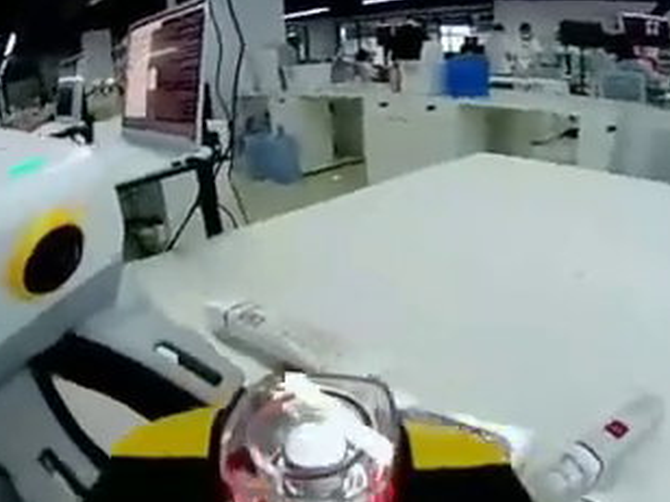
Quick one: depth of the point at 316,114? Roughly is fine.
Answer: Roughly 374 centimeters from the viewpoint.
Using depth, how far is the point at 59,120 from the point at 140,74? Roughly is fine.
Answer: ~87 centimeters
Which lies at the greater depth: the point at 5,390 or the point at 353,153?
Answer: It would be the point at 353,153.
How long would a straight line from the point at 357,494 to the point at 316,114 be? Roughly is fine.
Answer: About 385 centimeters, straight-line.
What's the distance to the point at 362,424 from the camera position? Roughly is fine.
Answer: Maybe 10 centimeters.
